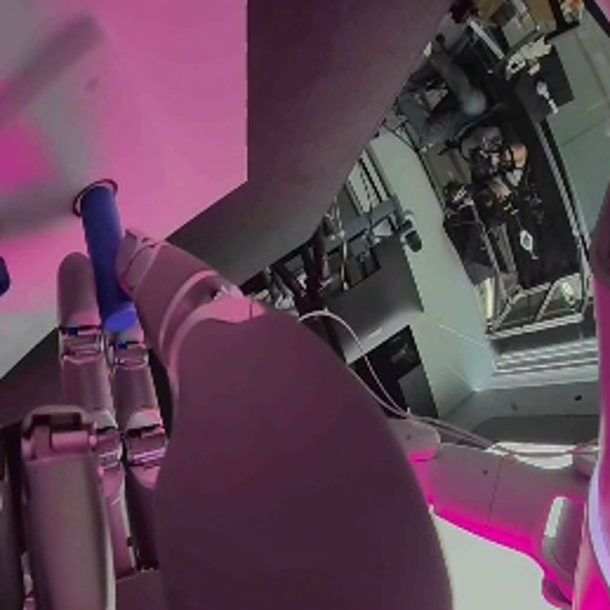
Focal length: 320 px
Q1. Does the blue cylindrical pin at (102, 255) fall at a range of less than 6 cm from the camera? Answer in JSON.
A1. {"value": false}

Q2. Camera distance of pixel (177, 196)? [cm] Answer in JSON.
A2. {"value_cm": 18.5}

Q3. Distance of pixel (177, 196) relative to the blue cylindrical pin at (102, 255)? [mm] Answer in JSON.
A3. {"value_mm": 80}

